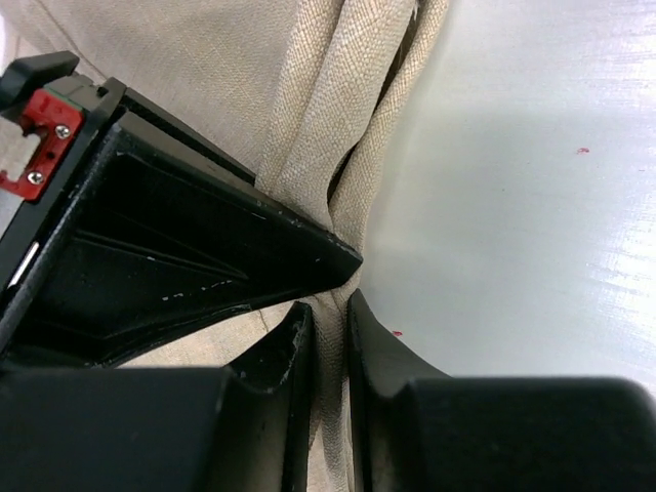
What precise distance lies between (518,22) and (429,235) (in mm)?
61

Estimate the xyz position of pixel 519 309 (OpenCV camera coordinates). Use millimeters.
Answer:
(55, 17, 117)

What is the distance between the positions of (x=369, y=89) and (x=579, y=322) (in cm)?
8.7

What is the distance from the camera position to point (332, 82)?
0.360 feet

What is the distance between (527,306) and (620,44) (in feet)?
0.228

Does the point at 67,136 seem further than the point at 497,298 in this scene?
No

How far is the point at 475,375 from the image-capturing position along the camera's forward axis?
13.1 centimetres

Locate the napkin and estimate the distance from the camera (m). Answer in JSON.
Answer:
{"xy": [205, 62], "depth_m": 0.158}

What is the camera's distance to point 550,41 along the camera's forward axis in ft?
0.315

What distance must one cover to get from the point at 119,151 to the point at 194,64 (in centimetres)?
10.2

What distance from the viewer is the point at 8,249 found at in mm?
74

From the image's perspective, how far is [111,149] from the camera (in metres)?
0.078

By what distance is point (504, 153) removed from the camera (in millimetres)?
108

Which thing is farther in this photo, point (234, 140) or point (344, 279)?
point (234, 140)

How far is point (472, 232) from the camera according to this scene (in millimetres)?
118

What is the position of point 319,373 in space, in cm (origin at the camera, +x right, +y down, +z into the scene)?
(-0.4, 4.0, 12.9)

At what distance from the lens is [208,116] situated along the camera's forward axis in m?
0.159

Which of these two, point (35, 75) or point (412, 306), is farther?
point (412, 306)
